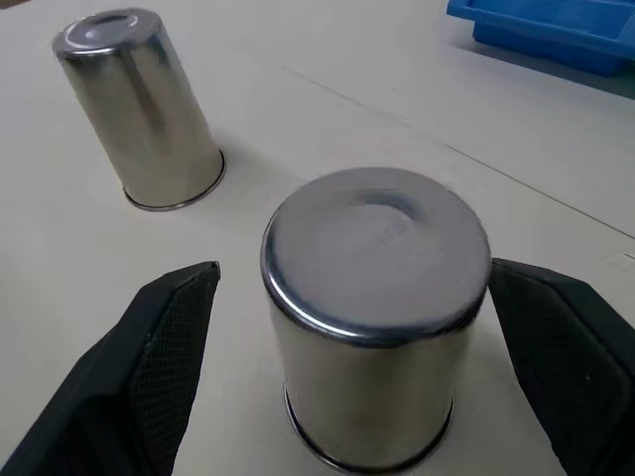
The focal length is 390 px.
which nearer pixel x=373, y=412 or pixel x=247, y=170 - pixel x=373, y=412
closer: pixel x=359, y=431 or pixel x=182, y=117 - pixel x=359, y=431
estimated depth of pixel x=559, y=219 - 0.19 m
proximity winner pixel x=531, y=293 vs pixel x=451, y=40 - pixel x=531, y=293
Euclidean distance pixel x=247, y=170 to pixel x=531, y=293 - 0.18 m
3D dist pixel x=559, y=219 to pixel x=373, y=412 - 0.15 m
